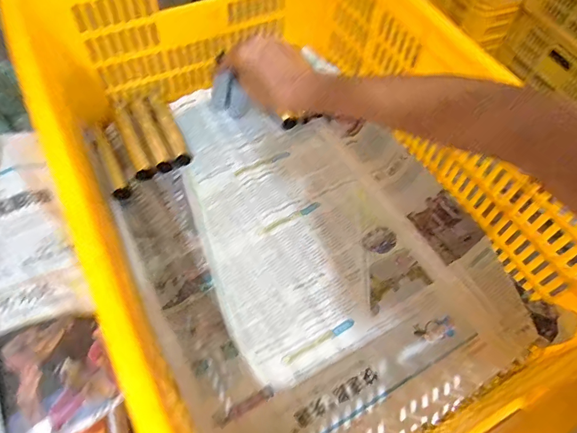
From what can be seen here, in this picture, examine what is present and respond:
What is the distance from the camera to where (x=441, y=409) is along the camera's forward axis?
444mm

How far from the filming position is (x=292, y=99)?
17.68 inches

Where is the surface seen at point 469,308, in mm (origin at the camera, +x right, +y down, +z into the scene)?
(212, 108, 501)

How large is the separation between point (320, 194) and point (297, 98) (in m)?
0.159

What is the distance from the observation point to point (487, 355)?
47.5cm

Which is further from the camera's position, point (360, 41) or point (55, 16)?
point (360, 41)

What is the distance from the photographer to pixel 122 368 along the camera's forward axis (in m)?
0.257

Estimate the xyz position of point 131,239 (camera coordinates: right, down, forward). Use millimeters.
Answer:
(-194, 29, 527)

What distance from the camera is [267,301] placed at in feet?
1.616

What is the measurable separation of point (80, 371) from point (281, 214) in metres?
0.321

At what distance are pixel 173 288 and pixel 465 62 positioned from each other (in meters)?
0.407

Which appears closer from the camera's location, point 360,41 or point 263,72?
point 263,72

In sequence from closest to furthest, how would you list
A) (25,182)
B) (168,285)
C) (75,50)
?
(25,182), (168,285), (75,50)

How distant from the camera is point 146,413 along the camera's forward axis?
24.6 cm

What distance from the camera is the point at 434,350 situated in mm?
472

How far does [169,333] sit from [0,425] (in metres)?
0.222

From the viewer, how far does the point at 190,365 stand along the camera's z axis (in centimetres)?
45.2

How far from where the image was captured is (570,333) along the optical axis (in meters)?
0.446

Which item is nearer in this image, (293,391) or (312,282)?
(293,391)

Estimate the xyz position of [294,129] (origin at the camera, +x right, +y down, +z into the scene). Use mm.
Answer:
(8, -130, 635)

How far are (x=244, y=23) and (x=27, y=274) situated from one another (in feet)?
1.534

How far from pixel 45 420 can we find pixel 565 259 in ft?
1.551

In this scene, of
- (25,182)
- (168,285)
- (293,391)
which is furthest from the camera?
(168,285)
